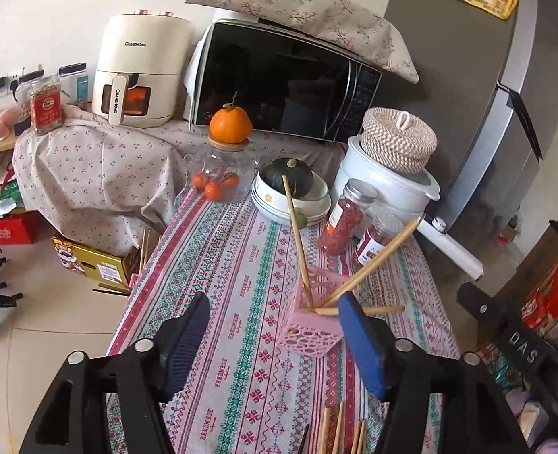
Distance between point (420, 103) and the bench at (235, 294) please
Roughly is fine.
~76 centimeters
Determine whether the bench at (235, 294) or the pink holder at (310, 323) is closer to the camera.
the pink holder
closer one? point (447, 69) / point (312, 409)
point (312, 409)
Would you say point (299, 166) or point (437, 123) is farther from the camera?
point (437, 123)
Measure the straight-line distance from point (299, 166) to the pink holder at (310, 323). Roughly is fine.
~33 centimeters
